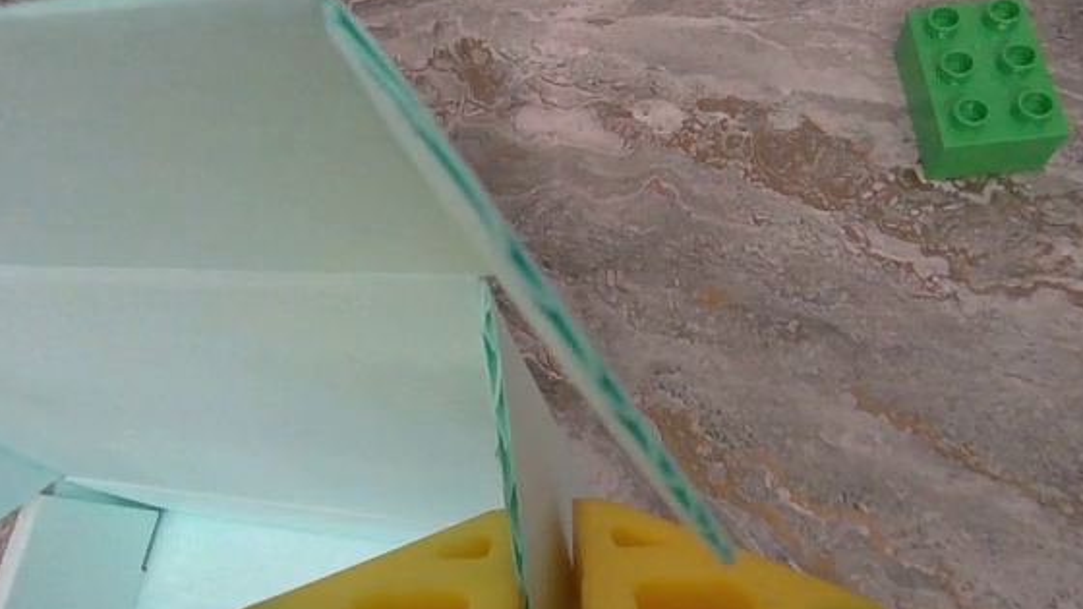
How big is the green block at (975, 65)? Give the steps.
Real size: about 5.0 cm
Edge pixels: (960, 4), (1002, 173)
Size in the image = sqrt((1002 - 960)^2 + (173 - 4)^2) = 174 px
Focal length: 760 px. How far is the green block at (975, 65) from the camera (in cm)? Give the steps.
Depth = focal length * real size / size in the image = 760 * 5.0 / 174 = 21.8 cm
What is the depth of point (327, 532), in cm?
20.5
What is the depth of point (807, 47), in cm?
24.7
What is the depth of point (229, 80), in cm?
6.5
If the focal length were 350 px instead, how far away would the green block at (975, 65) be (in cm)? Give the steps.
Depth = focal length * real size / size in the image = 350 * 5.0 / 174 = 10.1 cm
